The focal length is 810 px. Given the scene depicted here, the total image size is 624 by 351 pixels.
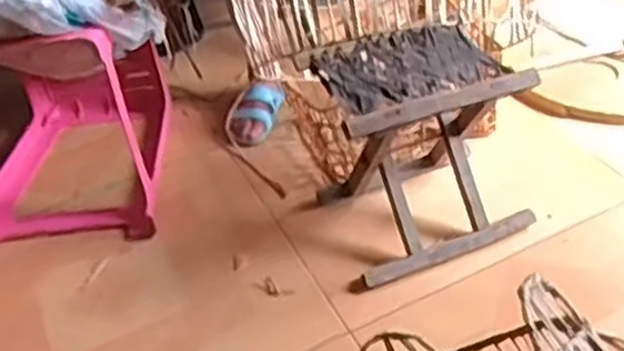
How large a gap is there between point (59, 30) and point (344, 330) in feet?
2.078

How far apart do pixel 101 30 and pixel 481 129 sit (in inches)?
28.53

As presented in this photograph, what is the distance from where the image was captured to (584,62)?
1677 millimetres

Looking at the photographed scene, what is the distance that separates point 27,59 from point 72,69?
8.2cm

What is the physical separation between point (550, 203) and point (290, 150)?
1.707ft

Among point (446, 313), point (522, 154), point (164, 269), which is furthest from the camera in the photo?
point (522, 154)

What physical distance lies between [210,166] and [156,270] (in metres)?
0.263

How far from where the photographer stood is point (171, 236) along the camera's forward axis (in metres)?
1.466

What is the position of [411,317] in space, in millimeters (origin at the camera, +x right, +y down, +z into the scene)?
(151, 214, 1218)

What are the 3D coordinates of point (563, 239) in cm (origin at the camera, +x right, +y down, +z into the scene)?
(41.9, 10.7, 131.3)

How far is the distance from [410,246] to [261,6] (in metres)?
0.499

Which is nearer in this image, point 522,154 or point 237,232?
point 237,232

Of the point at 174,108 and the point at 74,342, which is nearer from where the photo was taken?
the point at 74,342

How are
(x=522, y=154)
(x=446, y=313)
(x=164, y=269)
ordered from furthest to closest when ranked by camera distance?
(x=522, y=154) > (x=164, y=269) > (x=446, y=313)

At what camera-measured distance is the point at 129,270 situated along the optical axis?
141.5 cm

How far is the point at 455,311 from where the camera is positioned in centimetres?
120.9

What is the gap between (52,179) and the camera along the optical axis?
63.43 inches

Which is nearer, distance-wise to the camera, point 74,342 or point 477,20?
point 74,342

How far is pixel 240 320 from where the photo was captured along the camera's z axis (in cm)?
129.2

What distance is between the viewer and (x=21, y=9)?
126.2 centimetres

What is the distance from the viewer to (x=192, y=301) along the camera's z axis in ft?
4.393

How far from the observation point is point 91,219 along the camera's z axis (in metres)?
1.525

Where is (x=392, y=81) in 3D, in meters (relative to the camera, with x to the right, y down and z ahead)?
(0.122, -0.142, 1.217)
